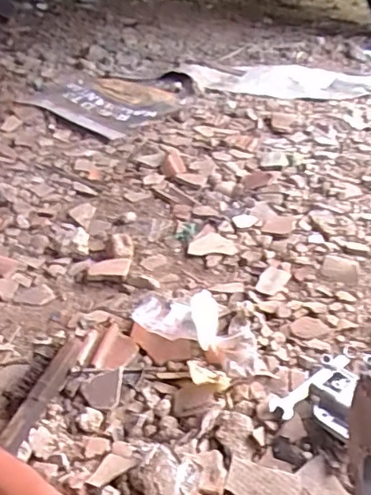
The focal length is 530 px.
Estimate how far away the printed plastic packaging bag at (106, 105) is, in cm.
161.8
